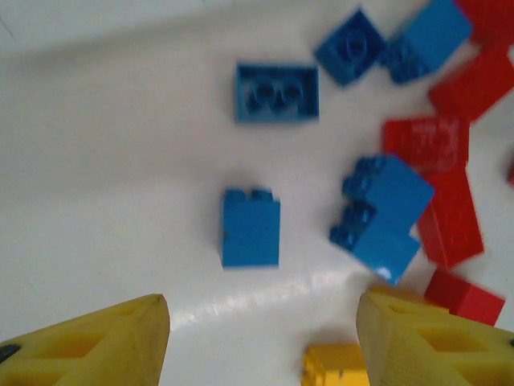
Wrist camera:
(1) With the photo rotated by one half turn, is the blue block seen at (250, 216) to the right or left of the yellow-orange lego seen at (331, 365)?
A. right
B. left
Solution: A
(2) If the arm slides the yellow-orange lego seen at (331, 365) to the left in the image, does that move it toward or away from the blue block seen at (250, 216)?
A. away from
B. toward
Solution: B
